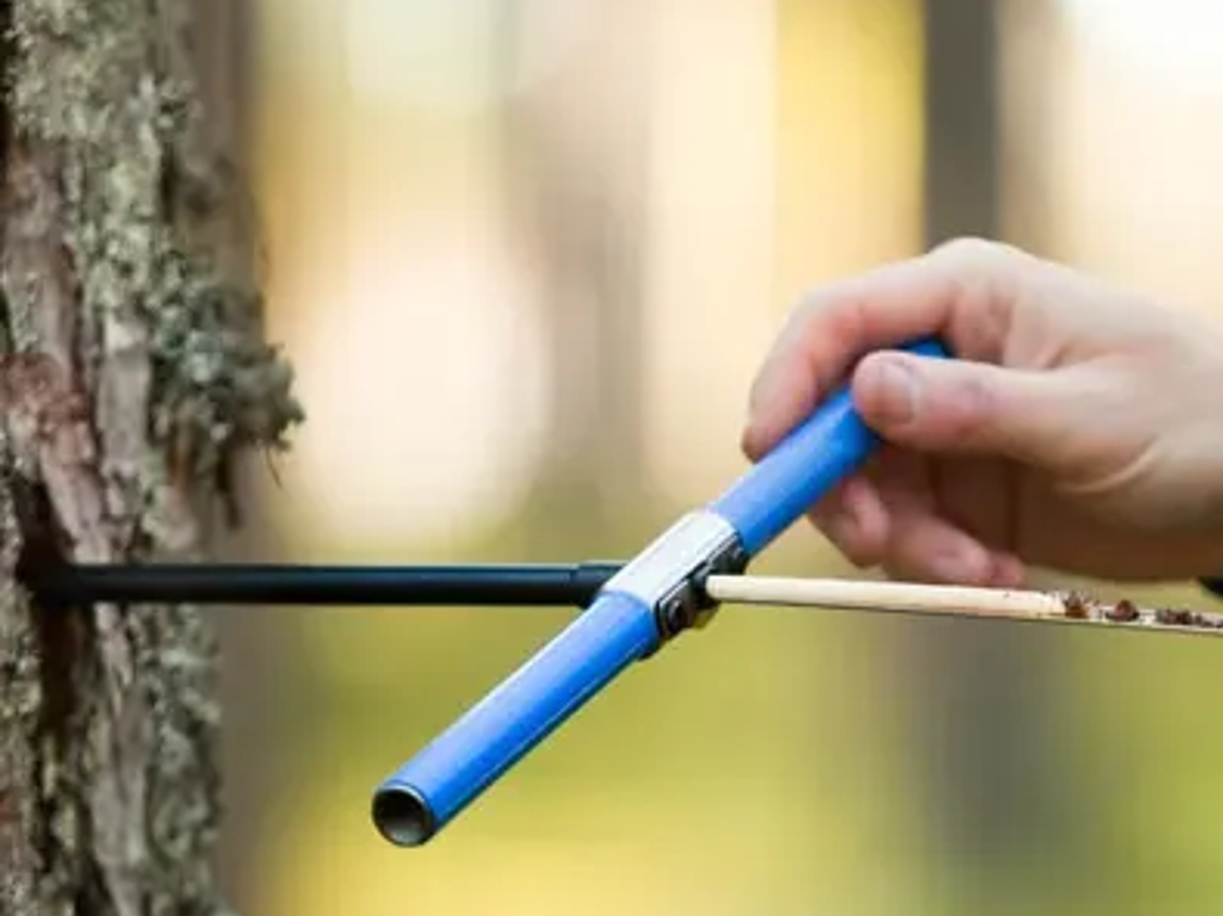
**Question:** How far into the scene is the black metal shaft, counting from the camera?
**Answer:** The depth of the black metal shaft is 0.901 m.

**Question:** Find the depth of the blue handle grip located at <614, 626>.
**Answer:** Measured from the camera, the blue handle grip located at <614, 626> is 0.849 m away.

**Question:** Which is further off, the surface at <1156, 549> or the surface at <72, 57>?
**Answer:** Out of the surface at <1156, 549> and the surface at <72, 57>, the one further from the camera is the surface at <1156, 549>.

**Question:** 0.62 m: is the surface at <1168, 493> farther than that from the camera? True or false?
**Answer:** true

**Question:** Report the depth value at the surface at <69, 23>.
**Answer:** Along the camera's viewing axis, the surface at <69, 23> is 0.954 m out.

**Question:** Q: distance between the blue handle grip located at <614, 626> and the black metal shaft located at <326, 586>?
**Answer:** From the blue handle grip located at <614, 626> to the black metal shaft located at <326, 586> it is 0.104 m.

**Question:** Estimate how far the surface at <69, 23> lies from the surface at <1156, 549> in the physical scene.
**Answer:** A string stretched from the surface at <1156, 549> to the surface at <69, 23> would measure 0.443 m.

